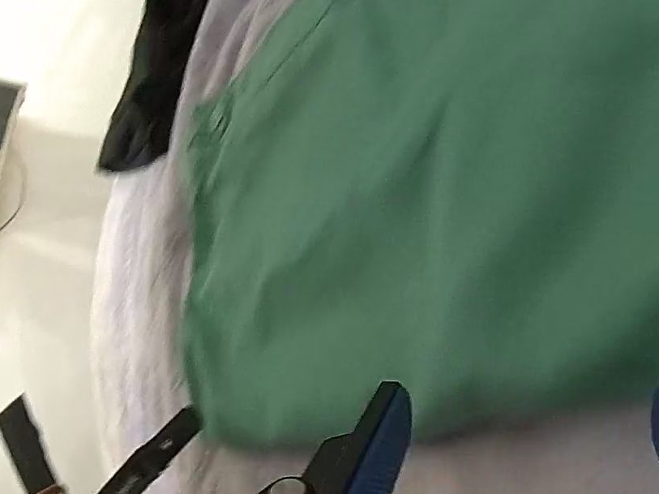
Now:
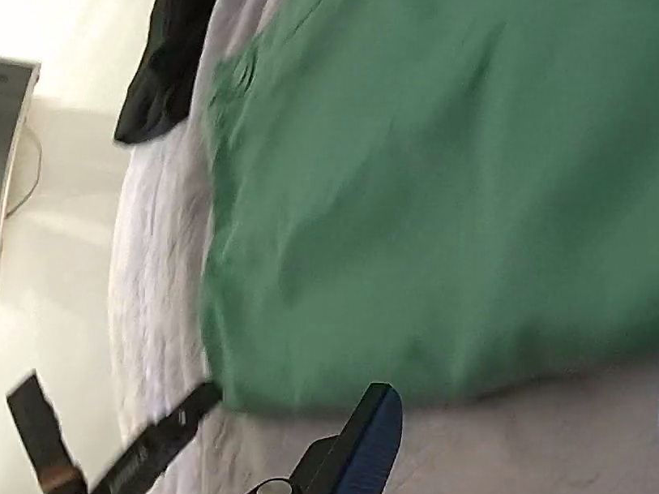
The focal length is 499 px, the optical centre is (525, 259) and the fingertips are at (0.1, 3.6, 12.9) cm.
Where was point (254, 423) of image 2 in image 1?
[233, 455]
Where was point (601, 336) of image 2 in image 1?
[540, 385]
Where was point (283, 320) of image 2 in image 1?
[258, 359]
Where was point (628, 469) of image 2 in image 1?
out of view
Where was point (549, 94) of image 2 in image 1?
[492, 161]
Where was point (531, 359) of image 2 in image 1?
[473, 408]
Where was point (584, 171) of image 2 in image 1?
[521, 236]
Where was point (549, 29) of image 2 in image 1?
[494, 97]
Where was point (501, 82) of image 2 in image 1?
[450, 147]
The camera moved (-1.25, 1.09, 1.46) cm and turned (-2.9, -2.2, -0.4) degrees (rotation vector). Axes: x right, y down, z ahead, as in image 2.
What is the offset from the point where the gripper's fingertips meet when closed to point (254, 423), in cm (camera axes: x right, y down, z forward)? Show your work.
Same point in image 1: (233, 455)
Lens distortion: too large to triangulate
Depth by eye ≈ 28.7 cm
Right of the camera ≈ -18.2 cm
Down from the camera ≈ 11.1 cm
From the fingertips = (right, down, depth) - fingertips = (-18.2, 11.1, 28.7) - (0.1, 3.6, 12.9) = (-18.3, 7.5, 15.8) cm
Would closing now pinch that exact spot? no
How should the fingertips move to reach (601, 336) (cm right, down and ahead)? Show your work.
Same point in image 1: (540, 385)
Lens distortion: small
With the camera's turn undone = (540, 385) rotated by (2.9, 2.2, 0.4) degrees = (558, 359)
Shift in x = 558 - 601 = -43 px
Pixels from centre = 558 - 525 = 33 px
Depth = (focal length * move right - pixels from centre * move ahead) / shift = (499 * (-1.25) - 33 * 1.46) / (-43) = (-623.75 - 48.18) / (-43) = -671.93 / (-43) = 15.6 cm
Right of the camera = (x - centre x) * depth / focal length = (601 - 525) * 15.6 / 499 = 2.4 cm
Down from the camera = (y - centre y) * depth / focal length = (336 - 259) * 15.6 / 499 = 2.4 cm
From the fingertips = (right, down, depth) - fingertips = (2.4, 2.4, 15.6) - (0.1, 3.6, 12.9) = (2.3, -1.2, 2.7) cm
Would closing now pinch that exact spot? no
